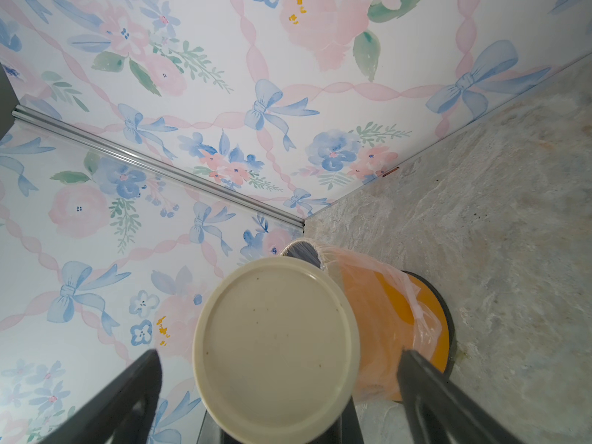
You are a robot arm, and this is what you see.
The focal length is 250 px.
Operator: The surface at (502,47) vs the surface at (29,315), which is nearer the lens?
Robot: The surface at (502,47).
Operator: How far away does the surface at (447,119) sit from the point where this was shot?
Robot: Approx. 54.8 cm.
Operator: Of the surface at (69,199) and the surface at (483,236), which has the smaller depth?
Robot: The surface at (483,236).
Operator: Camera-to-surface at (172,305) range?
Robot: Approx. 73.1 cm.
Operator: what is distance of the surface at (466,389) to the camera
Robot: Approx. 39.5 cm.
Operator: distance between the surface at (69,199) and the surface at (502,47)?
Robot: Approx. 103.0 cm.
